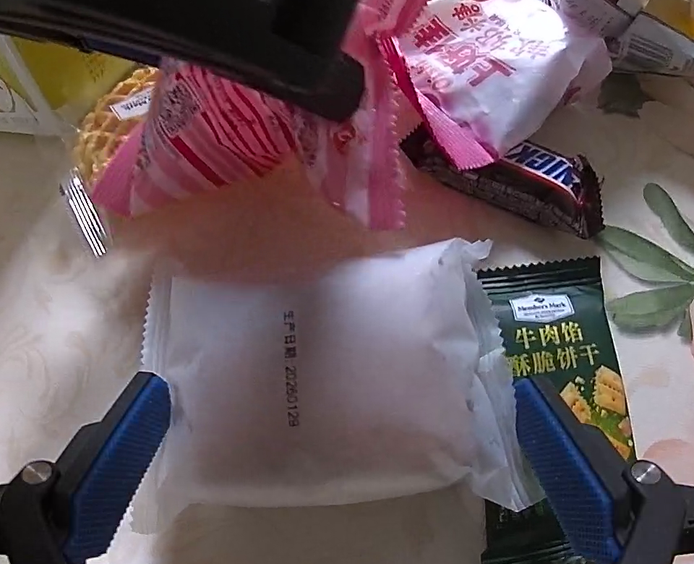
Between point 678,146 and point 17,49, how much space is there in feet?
1.088

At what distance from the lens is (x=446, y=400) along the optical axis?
105mm

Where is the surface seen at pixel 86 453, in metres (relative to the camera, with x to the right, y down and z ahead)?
(-0.053, 0.036, 0.075)

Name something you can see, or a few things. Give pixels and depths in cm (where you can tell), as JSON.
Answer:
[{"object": "pink-and-white strawberry pack", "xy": [488, 68], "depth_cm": 15.2}, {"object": "green biscuit packet", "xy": [557, 379]}, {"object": "white snack pack", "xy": [322, 364], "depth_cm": 11.1}, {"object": "crumpled yellow-brown bag", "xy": [638, 16], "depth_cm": 14.3}]

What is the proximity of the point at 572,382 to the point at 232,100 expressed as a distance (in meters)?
0.128

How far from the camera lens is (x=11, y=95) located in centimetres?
17.6

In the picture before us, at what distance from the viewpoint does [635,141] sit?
17.1 centimetres

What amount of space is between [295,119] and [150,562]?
14.1 cm

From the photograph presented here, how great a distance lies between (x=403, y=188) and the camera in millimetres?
167

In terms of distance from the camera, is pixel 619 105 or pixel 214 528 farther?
pixel 619 105

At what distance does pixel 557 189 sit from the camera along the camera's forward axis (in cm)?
14.1

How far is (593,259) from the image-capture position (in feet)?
0.441

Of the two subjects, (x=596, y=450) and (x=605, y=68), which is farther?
(x=605, y=68)

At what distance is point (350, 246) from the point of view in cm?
15.8

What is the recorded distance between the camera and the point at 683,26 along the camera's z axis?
133 millimetres

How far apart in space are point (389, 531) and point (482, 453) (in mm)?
35

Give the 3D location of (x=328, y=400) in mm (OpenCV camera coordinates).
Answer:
(-4, 29, 107)

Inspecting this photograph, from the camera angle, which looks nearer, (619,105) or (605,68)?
(605,68)
